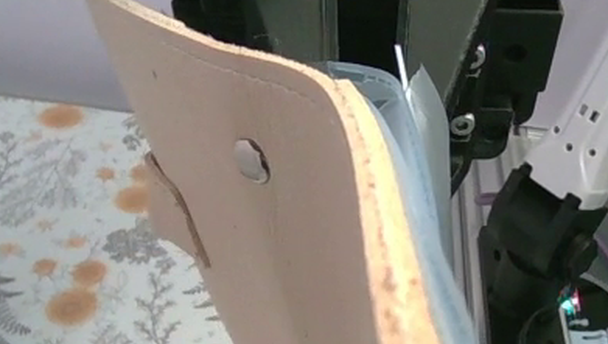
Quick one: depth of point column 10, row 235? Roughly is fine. The camera is 26in from point column 10, row 235.
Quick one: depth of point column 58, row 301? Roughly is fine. The camera is 24in from point column 58, row 301.
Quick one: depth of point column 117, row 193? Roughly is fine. The camera is 28in from point column 117, row 193.
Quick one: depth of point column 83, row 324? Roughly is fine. The camera is 23in from point column 83, row 324.
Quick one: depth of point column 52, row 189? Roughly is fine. The camera is 28in from point column 52, row 189.
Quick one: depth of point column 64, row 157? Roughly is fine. The camera is 30in from point column 64, row 157.
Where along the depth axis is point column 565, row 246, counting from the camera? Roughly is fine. It's about 20in away.
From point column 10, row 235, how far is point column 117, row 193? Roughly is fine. I get 4in.
